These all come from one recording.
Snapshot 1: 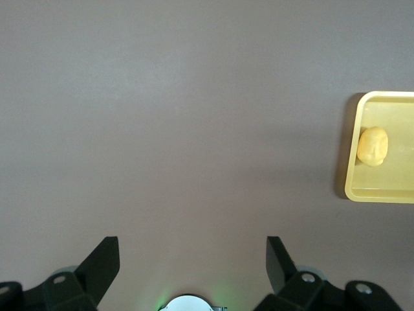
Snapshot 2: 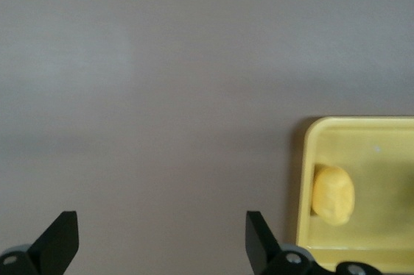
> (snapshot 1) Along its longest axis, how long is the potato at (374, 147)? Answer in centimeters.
9.2 centimetres
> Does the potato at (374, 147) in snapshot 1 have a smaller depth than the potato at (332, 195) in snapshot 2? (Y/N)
N
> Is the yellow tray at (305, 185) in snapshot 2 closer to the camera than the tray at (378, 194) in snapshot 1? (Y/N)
Y
